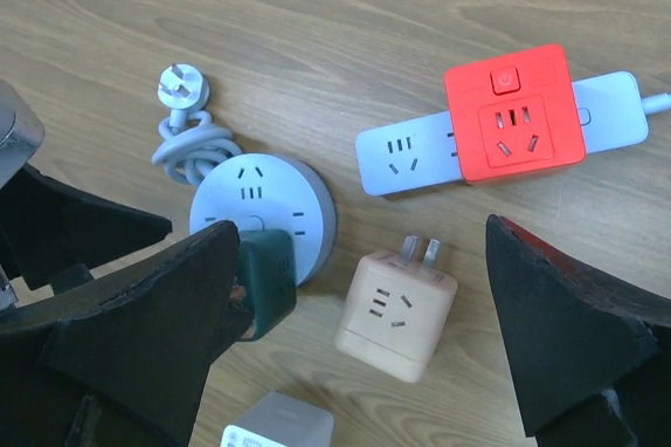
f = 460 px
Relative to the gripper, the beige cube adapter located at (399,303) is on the right.
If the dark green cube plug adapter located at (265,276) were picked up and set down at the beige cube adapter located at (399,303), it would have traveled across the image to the right.
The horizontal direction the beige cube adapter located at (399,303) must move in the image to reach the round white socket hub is left.
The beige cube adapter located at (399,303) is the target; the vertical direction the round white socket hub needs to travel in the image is down.
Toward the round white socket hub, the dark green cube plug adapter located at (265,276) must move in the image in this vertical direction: up.
